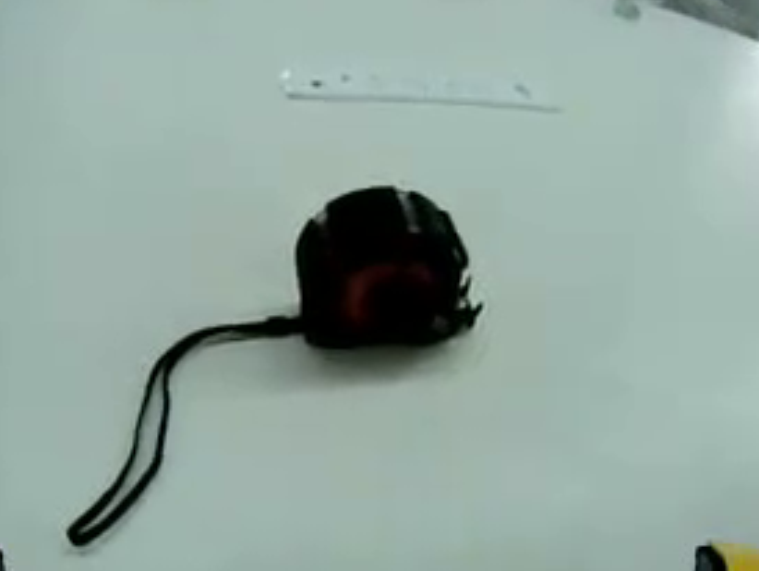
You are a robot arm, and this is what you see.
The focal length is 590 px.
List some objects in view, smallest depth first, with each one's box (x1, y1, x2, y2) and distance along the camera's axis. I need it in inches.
1. black tape measure: [66, 186, 482, 546], 11.1 in
2. white power strip: [280, 69, 560, 111], 21.0 in

